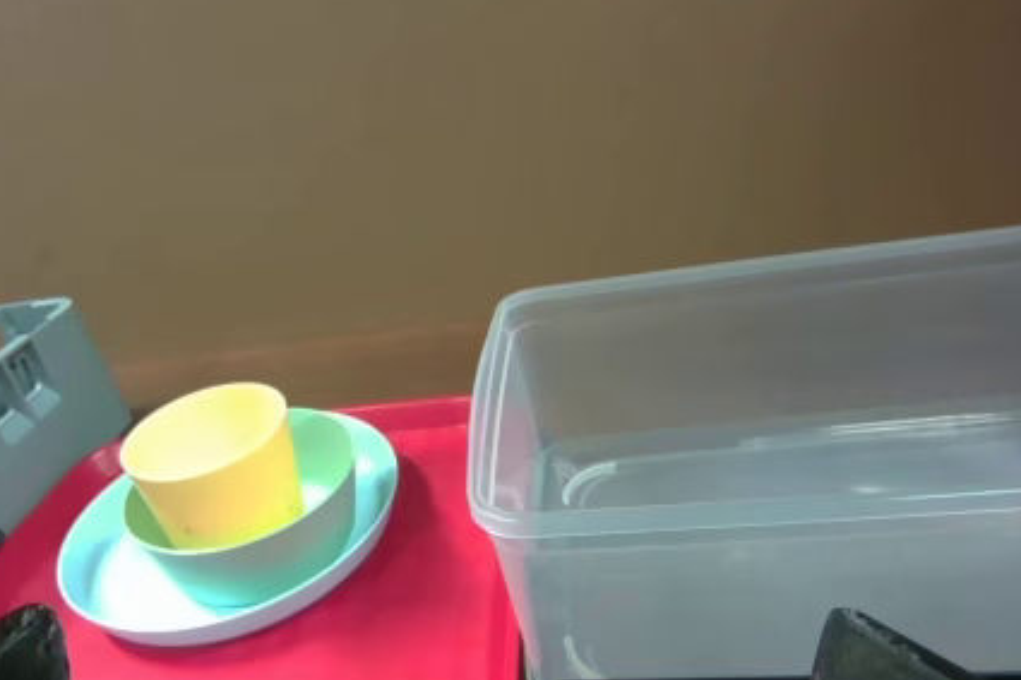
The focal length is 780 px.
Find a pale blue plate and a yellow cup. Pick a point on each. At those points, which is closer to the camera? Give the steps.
Pale blue plate: at (118, 589), depth ~ 39.7 cm
Yellow cup: at (210, 460), depth ~ 34.7 cm
Comparison: 34.7 < 39.7
Answer: yellow cup
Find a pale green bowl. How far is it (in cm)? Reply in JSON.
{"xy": [236, 575], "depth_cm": 34.5}
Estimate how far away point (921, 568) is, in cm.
22.3
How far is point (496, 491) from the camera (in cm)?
26.3
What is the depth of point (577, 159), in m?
0.57
